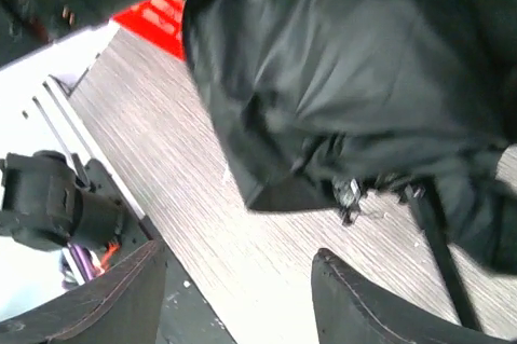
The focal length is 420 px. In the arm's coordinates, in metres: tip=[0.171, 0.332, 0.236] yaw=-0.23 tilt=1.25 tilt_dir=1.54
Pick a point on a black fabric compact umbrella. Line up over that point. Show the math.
Black fabric compact umbrella: pixel (351, 86)
Going straight down, the gripper lands at: (386, 304)
Gap right in the picture ≈ 0.054 m (as if seen from straight overhead; perspective puts the point's pixel left of the landing spot)
Gap up in the picture ≈ 0.033 m
Picture right, in the arm's axes = (cos(yaw), sin(yaw)) = (cos(-0.23), sin(-0.23)) = (0.974, -0.228)
Picture up, in the arm's axes = (-sin(yaw), cos(yaw)) = (0.228, 0.974)
Move = gap right · picture right + gap up · picture up = 0.054 · (0.974, -0.228) + 0.033 · (0.228, 0.974) = (0.060, 0.020) m
Target = tip + move = (0.171, 0.332) + (0.060, 0.020) = (0.231, 0.352) m
Length of the move = √(0.060² + 0.020²) = 0.063 m
Lined up before the move (within 0.02 m)? 0.063 ≥ 0.02, so no
